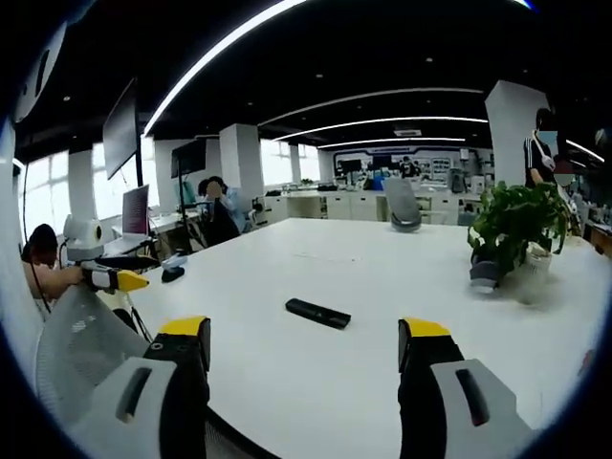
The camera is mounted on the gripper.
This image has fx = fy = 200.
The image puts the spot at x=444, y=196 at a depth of 2.10 metres.
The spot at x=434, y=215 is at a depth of 2.12 metres.
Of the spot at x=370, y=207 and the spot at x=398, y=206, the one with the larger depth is the spot at x=370, y=207.
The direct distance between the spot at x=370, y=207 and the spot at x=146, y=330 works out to 2.75 metres.
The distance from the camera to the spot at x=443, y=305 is 0.35 metres.
